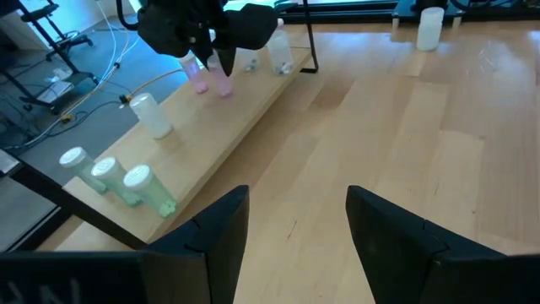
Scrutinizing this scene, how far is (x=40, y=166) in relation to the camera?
214.6 centimetres

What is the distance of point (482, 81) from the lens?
1.273 ft

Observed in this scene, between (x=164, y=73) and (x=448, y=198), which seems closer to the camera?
(x=448, y=198)

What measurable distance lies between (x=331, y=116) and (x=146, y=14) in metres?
0.273

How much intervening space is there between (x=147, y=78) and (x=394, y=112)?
116.14 inches

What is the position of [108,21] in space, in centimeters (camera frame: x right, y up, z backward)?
(-257.5, 208.5, -423.6)

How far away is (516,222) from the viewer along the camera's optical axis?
0.250 metres

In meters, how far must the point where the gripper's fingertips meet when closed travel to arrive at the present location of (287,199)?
0.223

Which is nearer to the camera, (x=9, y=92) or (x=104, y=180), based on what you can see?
(x=104, y=180)

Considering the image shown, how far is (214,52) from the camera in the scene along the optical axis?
1.299 ft

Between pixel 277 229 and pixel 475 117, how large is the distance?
28.9 cm

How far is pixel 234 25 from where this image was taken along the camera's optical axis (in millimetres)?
311

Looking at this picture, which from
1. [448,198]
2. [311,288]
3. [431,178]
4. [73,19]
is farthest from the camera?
[73,19]

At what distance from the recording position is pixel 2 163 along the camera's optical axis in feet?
0.616

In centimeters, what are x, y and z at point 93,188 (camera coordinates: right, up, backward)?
(-23.2, -4.4, -35.1)

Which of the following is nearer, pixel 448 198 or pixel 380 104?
pixel 448 198

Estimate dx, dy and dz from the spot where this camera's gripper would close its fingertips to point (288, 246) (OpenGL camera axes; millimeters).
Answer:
(7, -78, -179)

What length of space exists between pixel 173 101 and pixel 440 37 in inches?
19.33

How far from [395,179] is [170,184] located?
267 mm

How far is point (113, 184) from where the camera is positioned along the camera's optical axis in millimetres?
295

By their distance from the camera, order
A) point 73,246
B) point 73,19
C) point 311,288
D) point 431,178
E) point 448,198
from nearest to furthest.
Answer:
point 311,288 → point 448,198 → point 431,178 → point 73,246 → point 73,19

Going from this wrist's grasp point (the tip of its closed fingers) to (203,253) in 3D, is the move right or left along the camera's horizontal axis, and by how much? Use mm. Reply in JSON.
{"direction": "left", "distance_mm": 25}

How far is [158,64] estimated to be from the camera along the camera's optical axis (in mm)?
3015

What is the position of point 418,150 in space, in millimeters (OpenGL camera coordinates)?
(178, 5, -332)

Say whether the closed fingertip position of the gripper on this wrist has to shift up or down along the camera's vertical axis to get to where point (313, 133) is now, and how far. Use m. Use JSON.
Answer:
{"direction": "up", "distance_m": 0.050}

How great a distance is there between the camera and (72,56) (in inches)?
146.97

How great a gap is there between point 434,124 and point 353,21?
36.5 centimetres
